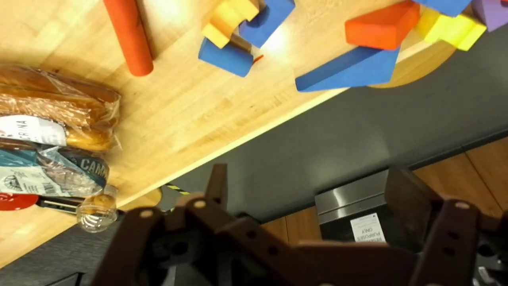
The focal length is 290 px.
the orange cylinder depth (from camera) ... 37.7 cm
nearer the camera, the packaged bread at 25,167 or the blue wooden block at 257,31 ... The blue wooden block
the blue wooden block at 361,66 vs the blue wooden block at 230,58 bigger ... The blue wooden block at 361,66
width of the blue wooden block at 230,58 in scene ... 3.7 cm
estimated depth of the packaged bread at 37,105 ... 42.5 cm
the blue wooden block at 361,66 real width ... 5.3 cm
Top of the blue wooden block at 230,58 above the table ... 3.7 cm
